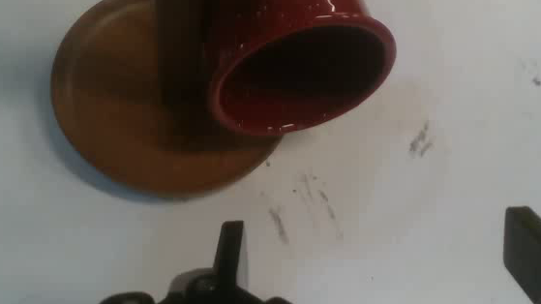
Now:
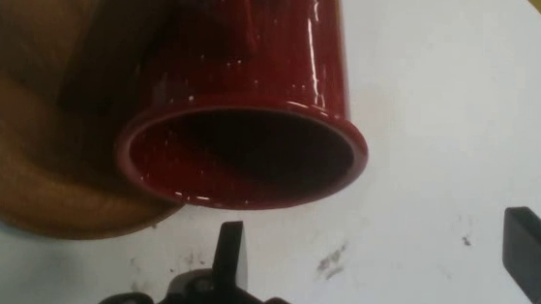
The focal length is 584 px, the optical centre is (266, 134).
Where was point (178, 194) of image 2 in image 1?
[270, 128]
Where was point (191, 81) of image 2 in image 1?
[238, 35]
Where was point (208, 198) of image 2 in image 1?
[292, 124]
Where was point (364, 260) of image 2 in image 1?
[449, 130]
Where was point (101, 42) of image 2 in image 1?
[170, 38]
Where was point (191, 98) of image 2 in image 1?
[241, 46]
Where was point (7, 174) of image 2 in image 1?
[149, 163]
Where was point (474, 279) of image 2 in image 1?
out of view
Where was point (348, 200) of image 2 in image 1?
[417, 88]
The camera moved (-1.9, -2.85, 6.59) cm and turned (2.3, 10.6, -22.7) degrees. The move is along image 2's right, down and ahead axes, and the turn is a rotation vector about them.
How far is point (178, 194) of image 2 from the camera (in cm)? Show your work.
Same point in image 1: (270, 128)
Lens distortion: small
Without the rotation = (270, 128) rotated by (-2.3, -10.6, 22.7) degrees = (161, 132)
Disparity in y = 132 - 194 = -62 px
Pixels from centre = 132 - 134 = -2 px
Depth = (focal length * move down - pixels from centre * move ahead) / disparity = (584 * (-2.85) - (-2) * 6.59) / (-62) = (-1664.4 - (-13.18)) / (-62) = -1651.22 / (-62) = 26.6 cm
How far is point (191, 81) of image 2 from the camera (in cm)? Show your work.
Same point in image 1: (238, 35)
Lens distortion: small
Without the rotation = (238, 35) rotated by (-2.3, -10.6, 22.7) degrees = (168, 32)
Disparity in y = 32 - 81 = -49 px
Pixels from centre = 32 - 134 = -102 px
Depth = (focal length * move down - pixels from centre * move ahead) / disparity = (584 * (-2.85) - (-102) * 6.59) / (-49) = (-1664.4 - (-672.18)) / (-49) = -992.22 / (-49) = 20.2 cm
